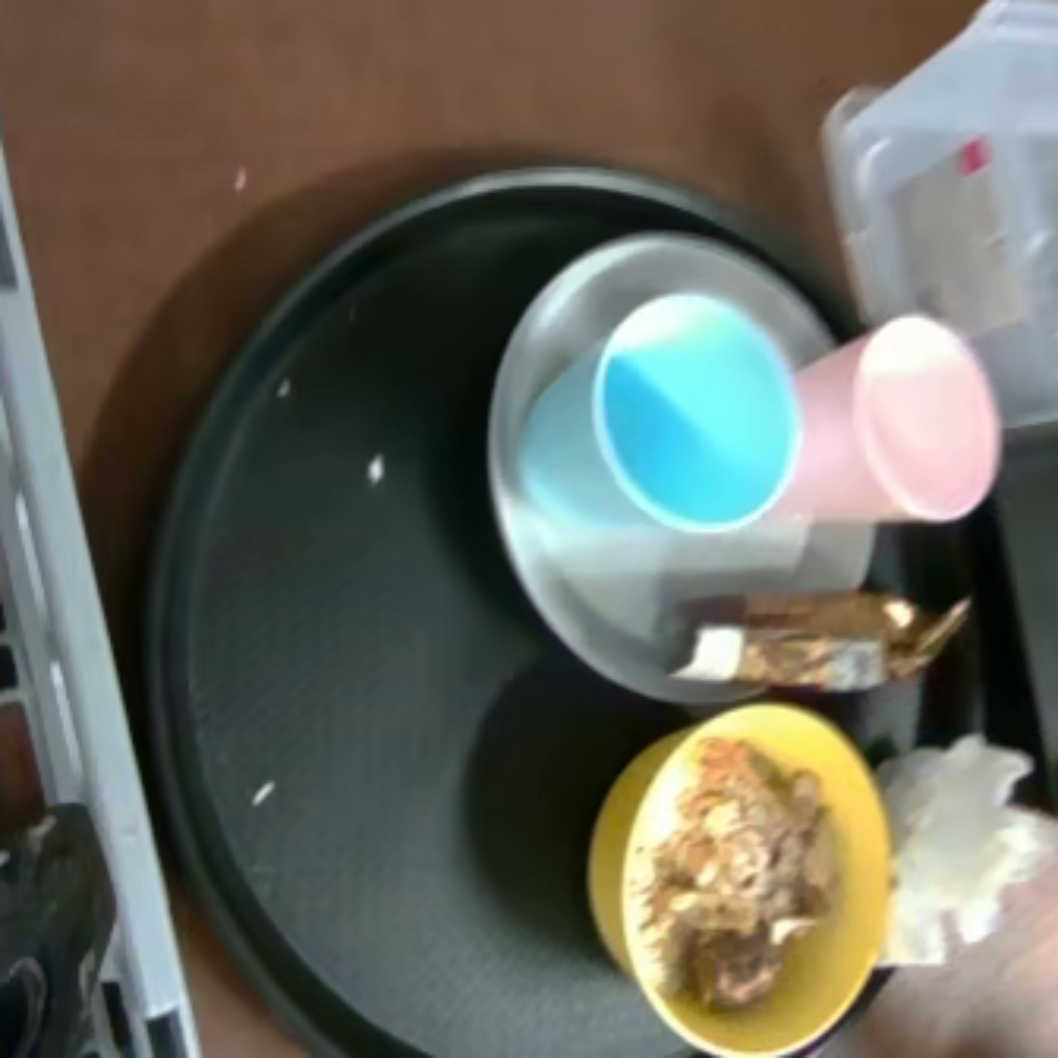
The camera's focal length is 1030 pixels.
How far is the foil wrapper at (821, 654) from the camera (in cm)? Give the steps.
Physical size ~ 3.8 cm
Edge pixels: (821, 596), (821, 691)
Size in the image = 691 - 596 = 95 px
Distance from the camera = focal length * physical size / size in the image = 1030 * 3.8 / 95 = 41.2 cm
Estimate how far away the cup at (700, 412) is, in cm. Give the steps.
Physical size ~ 8.9 cm
Edge pixels: (535, 405), (797, 417)
Size in the image = sqrt((797 - 535)**2 + (417 - 405)**2) = 262 px
Distance from the camera = focal length * physical size / size in the image = 1030 * 8.9 / 262 = 35.0 cm
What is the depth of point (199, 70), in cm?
35.4
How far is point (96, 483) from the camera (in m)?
0.32
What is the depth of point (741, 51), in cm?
49.3
